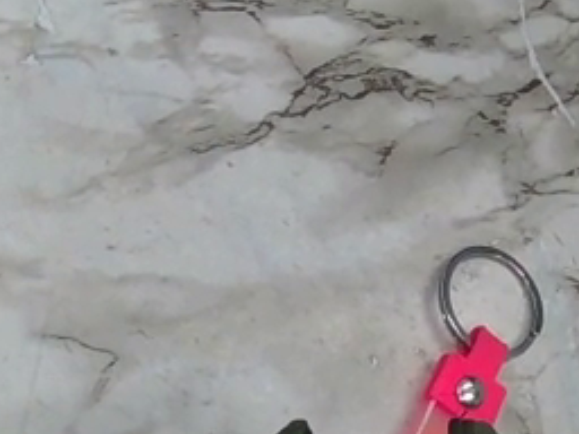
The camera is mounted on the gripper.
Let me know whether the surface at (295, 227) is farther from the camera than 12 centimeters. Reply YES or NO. YES
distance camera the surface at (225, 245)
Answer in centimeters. around 20.6 centimeters
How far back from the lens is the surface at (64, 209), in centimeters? around 20.0 centimeters
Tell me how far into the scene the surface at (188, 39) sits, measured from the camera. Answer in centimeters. around 22.0 centimeters
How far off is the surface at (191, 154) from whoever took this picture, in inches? around 8.3 inches
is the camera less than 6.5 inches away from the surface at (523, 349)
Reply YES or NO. NO
